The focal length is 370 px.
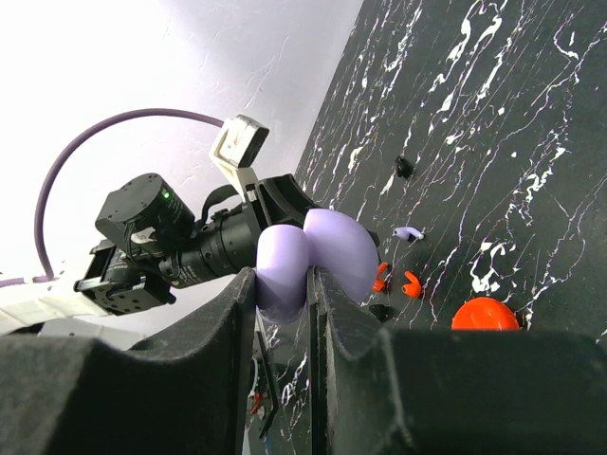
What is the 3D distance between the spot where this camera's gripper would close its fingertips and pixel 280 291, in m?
0.019

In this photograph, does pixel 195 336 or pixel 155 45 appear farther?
pixel 155 45

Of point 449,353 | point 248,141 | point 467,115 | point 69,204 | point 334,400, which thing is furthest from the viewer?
point 69,204

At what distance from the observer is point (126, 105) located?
70.9 centimetres

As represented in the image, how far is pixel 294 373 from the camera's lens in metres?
0.531

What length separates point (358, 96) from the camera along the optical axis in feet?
1.990

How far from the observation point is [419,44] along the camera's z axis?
18.50 inches

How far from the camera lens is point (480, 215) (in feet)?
0.985

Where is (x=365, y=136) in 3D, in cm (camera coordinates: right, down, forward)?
(8.8, -13.7, 53.7)

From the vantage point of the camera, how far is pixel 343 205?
0.537 m

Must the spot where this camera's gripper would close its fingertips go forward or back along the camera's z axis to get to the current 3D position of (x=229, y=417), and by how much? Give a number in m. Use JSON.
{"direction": "back", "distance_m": 0.067}

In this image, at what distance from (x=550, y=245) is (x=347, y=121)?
431 mm

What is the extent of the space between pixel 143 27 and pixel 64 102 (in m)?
0.202

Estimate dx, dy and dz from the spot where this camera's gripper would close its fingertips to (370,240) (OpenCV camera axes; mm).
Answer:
(36, -13, 6)

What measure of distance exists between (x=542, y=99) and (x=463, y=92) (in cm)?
9.8

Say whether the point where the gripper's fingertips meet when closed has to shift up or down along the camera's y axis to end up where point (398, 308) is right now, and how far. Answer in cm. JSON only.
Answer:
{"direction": "down", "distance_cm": 5.8}

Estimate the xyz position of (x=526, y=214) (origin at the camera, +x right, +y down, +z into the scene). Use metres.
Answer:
(0.157, -0.012, 0.262)

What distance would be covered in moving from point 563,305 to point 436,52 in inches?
12.87

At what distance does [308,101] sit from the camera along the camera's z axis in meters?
0.784

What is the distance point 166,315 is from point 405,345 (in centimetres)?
94.8

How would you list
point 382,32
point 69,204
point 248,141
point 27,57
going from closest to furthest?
1. point 248,141
2. point 382,32
3. point 27,57
4. point 69,204

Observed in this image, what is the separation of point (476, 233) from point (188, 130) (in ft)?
2.036

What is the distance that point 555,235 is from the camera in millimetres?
238

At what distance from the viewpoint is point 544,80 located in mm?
280

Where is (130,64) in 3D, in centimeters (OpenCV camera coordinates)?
(-32.3, -30.9, 68.7)

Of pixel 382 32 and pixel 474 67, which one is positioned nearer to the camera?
pixel 474 67
